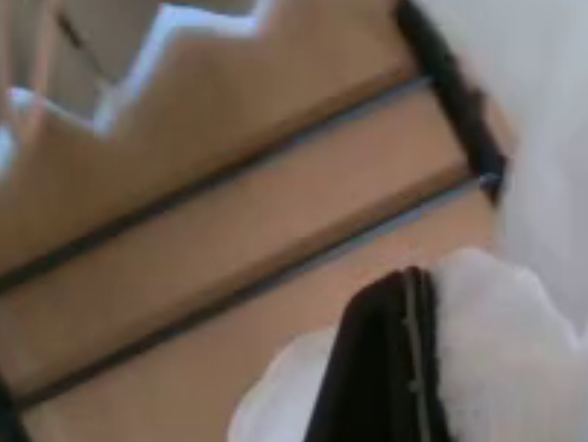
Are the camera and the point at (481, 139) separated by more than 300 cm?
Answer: no
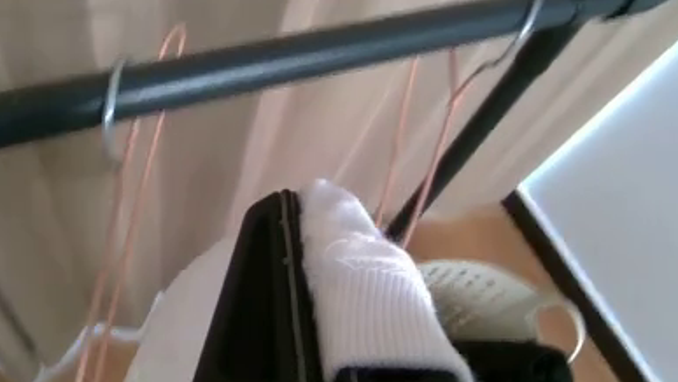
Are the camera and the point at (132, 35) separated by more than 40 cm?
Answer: yes
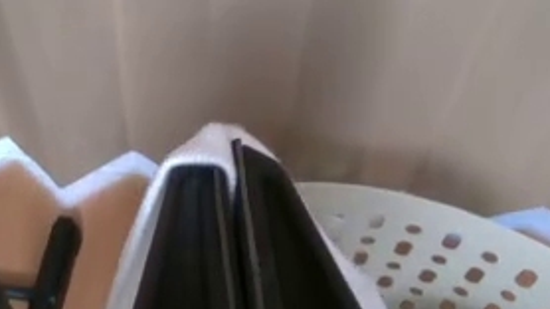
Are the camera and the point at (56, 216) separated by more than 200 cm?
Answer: no
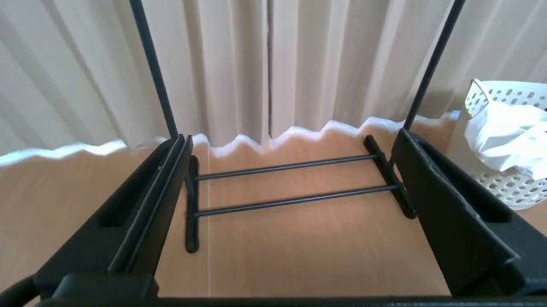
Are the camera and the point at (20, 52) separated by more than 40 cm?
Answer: yes
